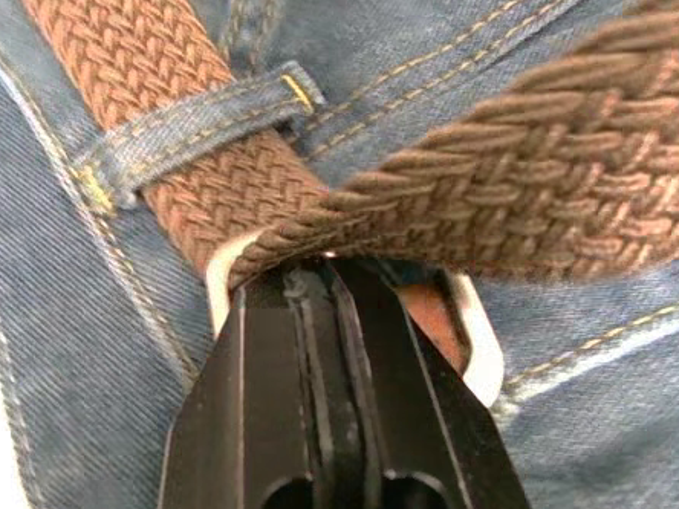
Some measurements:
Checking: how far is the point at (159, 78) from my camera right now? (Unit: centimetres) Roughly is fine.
11 cm

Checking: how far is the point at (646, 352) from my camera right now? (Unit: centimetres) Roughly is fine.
10 cm

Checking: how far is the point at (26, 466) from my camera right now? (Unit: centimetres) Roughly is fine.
9 cm

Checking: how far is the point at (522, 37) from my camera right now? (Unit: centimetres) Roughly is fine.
12 cm

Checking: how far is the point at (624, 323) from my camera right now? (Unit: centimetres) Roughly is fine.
10 cm

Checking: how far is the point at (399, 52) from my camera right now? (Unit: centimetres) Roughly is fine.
12 cm

